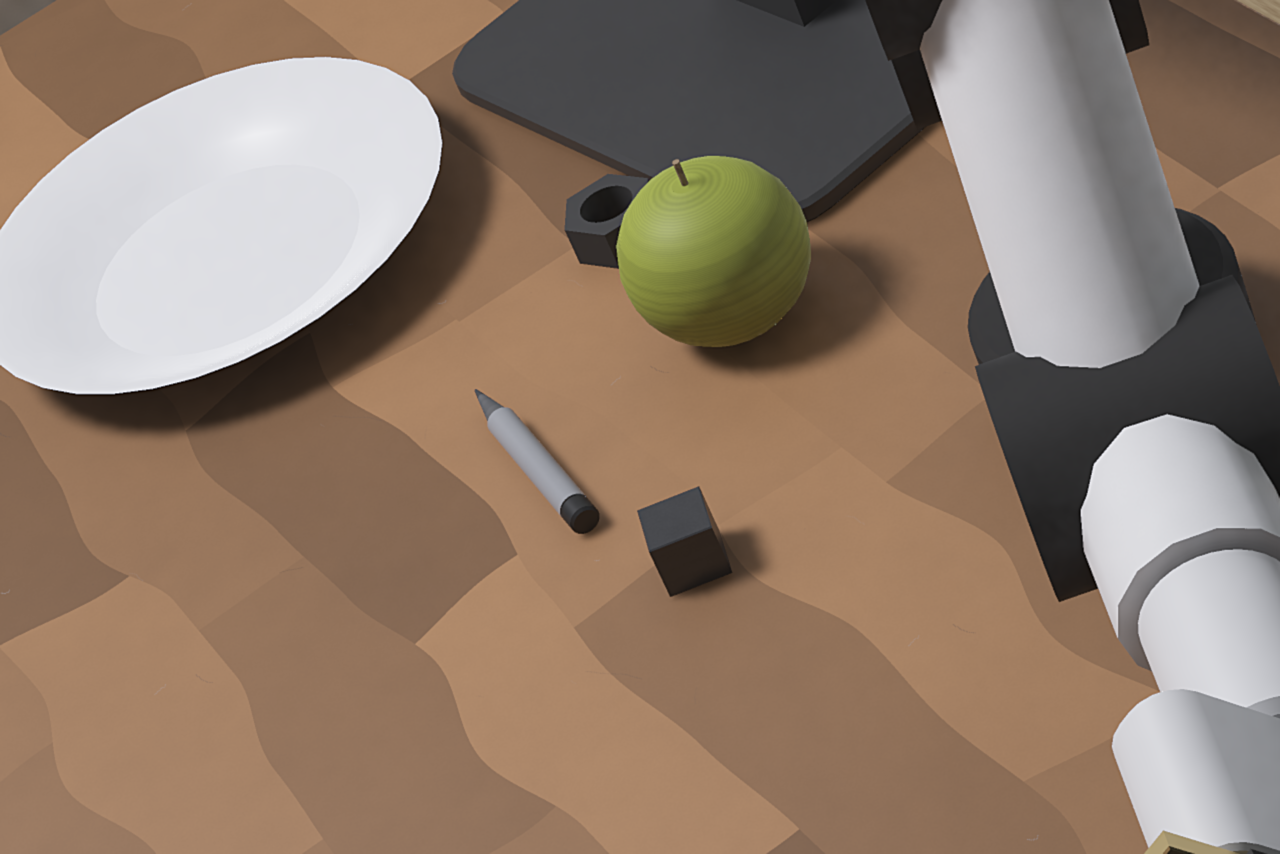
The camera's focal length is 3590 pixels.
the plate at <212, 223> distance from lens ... 4.7 ft
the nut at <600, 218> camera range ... 4.4 ft
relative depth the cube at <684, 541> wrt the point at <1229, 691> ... 0.9 ft
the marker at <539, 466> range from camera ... 4.1 ft
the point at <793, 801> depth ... 3.6 ft
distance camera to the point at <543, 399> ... 4.2 ft
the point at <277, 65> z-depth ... 4.8 ft
